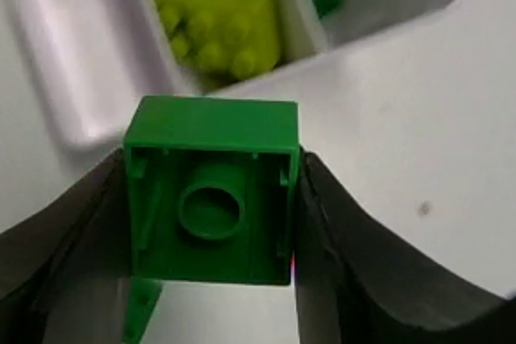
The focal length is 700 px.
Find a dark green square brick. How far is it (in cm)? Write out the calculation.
Pixel: (211, 160)
Edge pixels: (205, 281), (214, 100)
Apparent span = sqrt((214 - 205)^2 + (281 - 100)^2) = 181 px
True span: about 3.6 cm
Distance from the camera = focal length * true span / apparent span = 700 * 3.6 / 181 = 13.9 cm
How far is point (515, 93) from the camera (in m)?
0.371
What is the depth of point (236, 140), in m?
0.129
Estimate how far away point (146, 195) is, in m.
0.135
